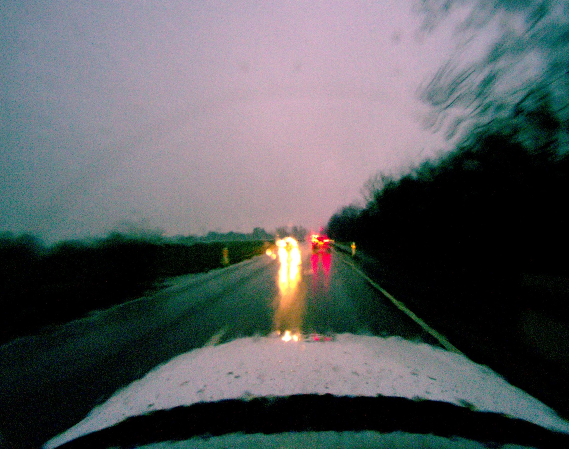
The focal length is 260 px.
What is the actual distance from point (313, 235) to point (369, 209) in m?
11.7

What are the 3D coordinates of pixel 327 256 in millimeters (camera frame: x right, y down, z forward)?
(4127, 2973, 24295)

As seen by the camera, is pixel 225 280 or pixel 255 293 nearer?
pixel 255 293

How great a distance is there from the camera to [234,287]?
8.46 metres

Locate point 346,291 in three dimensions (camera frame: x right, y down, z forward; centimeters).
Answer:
(172, 181, 696)

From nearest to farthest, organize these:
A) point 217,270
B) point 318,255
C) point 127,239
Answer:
point 217,270
point 127,239
point 318,255

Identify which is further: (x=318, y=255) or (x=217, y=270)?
(x=318, y=255)

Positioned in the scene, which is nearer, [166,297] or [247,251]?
[166,297]

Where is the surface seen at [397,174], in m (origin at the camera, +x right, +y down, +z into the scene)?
(8.21, -3.54, 18.33)

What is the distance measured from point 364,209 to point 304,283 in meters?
26.1

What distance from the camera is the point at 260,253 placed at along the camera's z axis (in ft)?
91.1

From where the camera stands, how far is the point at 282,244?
37502 mm

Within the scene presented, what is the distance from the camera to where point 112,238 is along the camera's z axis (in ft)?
48.9

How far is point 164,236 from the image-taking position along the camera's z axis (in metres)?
15.7

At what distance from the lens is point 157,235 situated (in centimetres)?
1541

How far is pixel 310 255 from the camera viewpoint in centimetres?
2434

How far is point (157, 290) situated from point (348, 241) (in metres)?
14.0

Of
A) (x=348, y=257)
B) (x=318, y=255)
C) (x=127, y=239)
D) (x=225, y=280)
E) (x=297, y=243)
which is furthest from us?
(x=297, y=243)

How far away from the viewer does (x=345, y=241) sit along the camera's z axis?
19.8m

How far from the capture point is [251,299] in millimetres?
6595

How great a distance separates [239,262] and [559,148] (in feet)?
52.3

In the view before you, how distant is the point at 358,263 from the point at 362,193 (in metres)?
23.5

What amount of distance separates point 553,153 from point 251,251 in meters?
24.5
